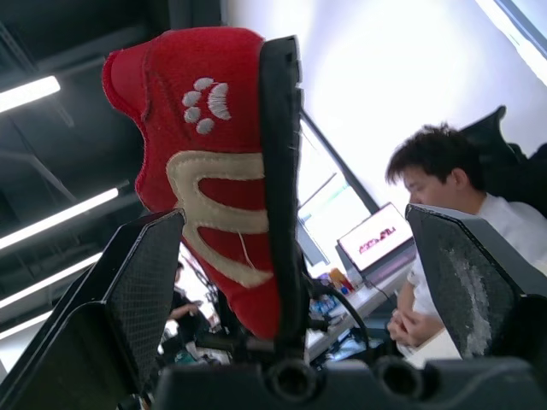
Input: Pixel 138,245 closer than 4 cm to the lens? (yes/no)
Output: No
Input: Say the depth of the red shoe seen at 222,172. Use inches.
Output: 5.1 in.
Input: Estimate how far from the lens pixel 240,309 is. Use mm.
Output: About 172 mm from the camera.
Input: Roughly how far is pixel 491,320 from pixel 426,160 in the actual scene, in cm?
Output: Best guess: 87.2 cm.
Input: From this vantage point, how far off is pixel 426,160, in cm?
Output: Its depth is about 85.5 cm.
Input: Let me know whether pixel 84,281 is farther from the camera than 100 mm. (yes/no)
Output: No
